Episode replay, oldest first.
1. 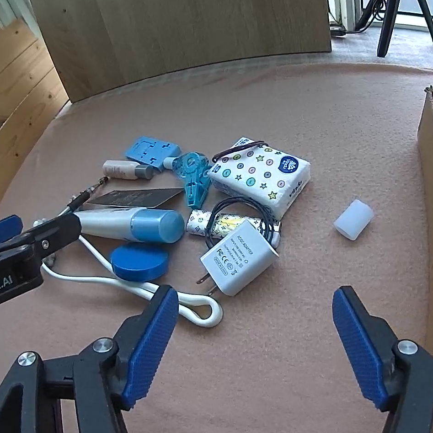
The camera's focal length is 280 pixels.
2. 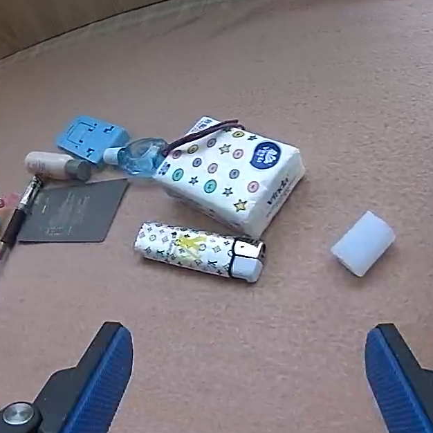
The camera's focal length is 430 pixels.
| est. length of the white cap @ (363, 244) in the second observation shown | 1.2 inches. |
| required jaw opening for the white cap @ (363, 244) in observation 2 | 0.8 inches. |
